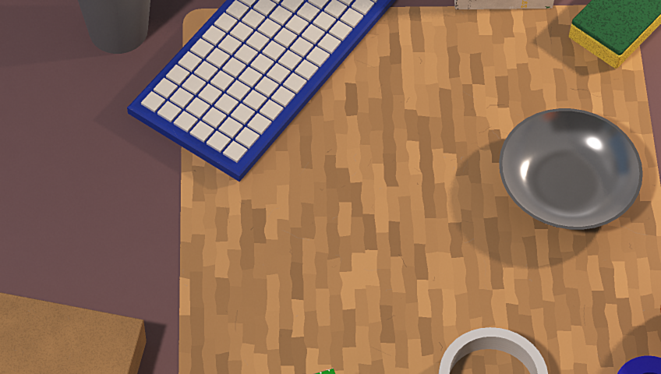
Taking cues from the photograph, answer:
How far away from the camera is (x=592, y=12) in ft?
5.82

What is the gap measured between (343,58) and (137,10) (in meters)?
0.20

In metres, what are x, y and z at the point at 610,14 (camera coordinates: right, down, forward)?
(0.270, -0.166, 1.775)

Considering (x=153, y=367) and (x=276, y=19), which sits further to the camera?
(x=276, y=19)

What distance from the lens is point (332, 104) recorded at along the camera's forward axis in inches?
68.68

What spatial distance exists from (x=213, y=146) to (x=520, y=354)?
13.47 inches

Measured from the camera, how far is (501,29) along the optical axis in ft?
5.90

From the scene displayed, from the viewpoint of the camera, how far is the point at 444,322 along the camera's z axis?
162.5cm

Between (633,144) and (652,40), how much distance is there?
148 mm

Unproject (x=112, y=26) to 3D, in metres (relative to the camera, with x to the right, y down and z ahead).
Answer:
(-0.204, -0.151, 1.723)

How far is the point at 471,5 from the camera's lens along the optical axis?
1803 millimetres

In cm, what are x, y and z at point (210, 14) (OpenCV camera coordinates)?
(-11.7, -16.8, 179.7)

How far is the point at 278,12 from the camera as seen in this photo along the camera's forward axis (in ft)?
5.84

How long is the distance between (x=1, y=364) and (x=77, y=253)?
0.483 feet

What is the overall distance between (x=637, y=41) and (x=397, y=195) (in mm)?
288

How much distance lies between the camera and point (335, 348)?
160.8cm

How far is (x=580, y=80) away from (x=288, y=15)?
0.29 meters

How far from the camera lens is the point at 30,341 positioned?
1.56m

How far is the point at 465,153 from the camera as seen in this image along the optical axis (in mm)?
1720

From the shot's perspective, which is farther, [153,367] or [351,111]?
[351,111]
